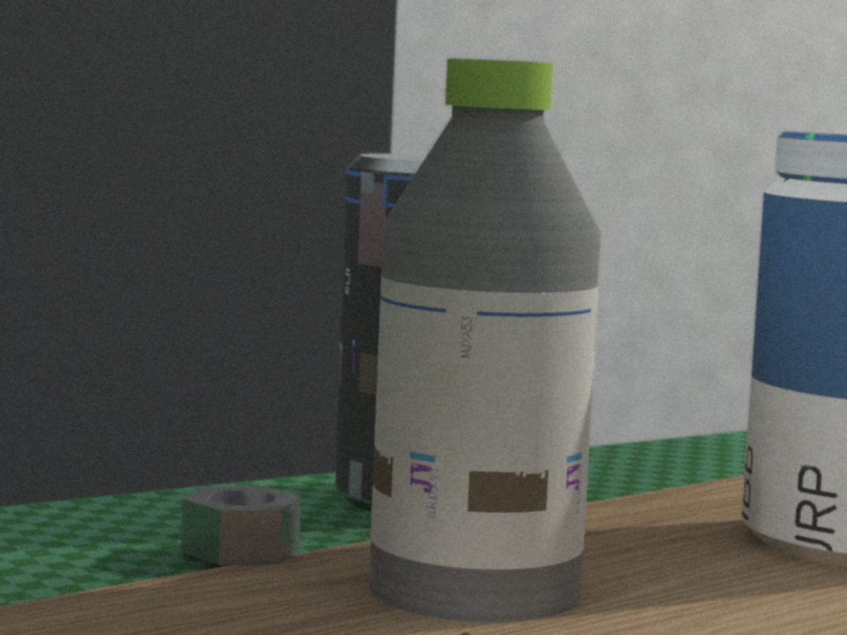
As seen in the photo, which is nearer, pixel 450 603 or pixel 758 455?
pixel 450 603

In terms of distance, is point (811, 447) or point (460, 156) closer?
point (460, 156)

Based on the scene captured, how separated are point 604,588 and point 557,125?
109.39 inches

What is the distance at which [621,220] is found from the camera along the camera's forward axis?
3305mm

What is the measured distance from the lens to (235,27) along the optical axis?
100.1 cm

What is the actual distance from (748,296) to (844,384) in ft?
9.221

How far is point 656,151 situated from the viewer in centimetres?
329.1

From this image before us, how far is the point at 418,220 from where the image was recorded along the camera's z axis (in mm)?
494

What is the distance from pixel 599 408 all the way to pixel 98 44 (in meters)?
2.463

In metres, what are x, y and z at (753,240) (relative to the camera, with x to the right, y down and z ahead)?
(0.603, -0.141, 3.321)

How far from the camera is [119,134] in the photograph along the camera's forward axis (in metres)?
0.969

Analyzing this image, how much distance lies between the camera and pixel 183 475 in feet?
3.341

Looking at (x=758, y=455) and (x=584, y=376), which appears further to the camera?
(x=758, y=455)

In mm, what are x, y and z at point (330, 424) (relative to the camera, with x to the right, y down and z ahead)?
(-55, 63, 1071)

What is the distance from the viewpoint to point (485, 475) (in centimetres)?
49.3

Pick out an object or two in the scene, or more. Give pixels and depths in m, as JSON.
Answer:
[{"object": "bottle", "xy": [485, 363], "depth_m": 0.489}]

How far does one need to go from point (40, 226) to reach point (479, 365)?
1.682ft

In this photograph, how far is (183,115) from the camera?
0.989 m
